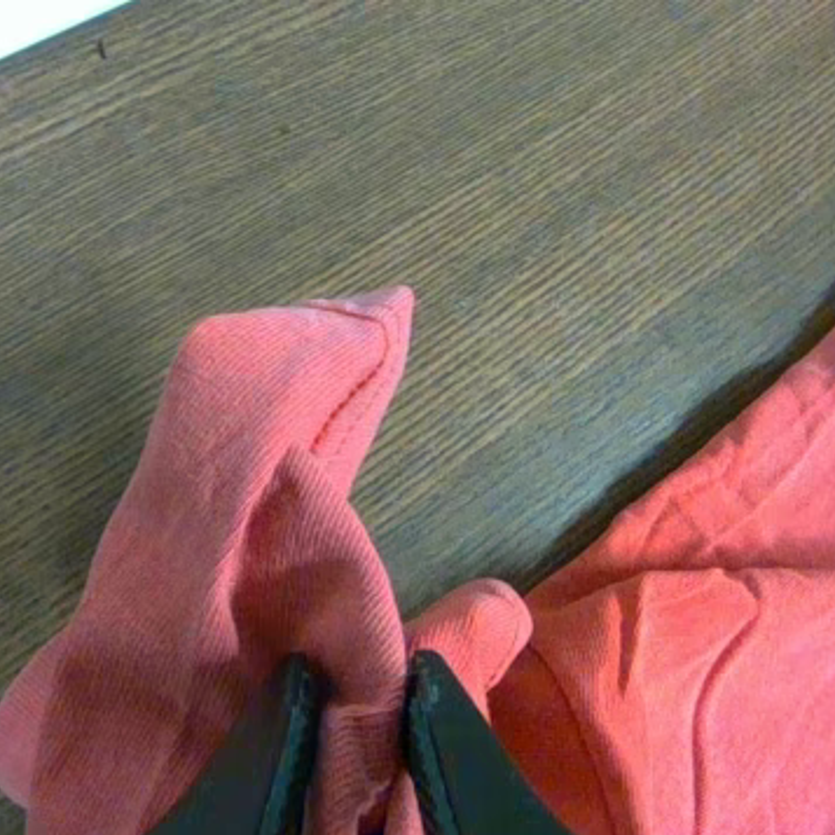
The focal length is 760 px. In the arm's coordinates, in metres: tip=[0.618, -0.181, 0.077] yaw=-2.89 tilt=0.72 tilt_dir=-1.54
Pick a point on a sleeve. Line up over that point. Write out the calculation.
Sleeve: pixel (249, 562)
Where the gripper would land: (359, 690)
Offset right in the picture ≈ -0.013 m
Offset up in the picture ≈ 0.016 m
Picture right, in the arm's axes = (cos(yaw), sin(yaw)) = (cos(-2.89), sin(-2.89)) = (-0.969, -0.249)
Picture up, in the arm's axes = (-sin(yaw), cos(yaw)) = (0.249, -0.969)
Move = offset right · picture right + offset up · picture up = -0.013 · (-0.969, -0.249) + 0.016 · (0.249, -0.969) = (0.017, -0.012) m
Goal = tip + move = (0.618, -0.181) + (0.017, -0.012) = (0.635, -0.193) m
Distance to move = √(0.017² + (-0.012)²) = 0.021 m
Lined up before moving (within 0.02 m)? 0.021 ≥ 0.02, so no
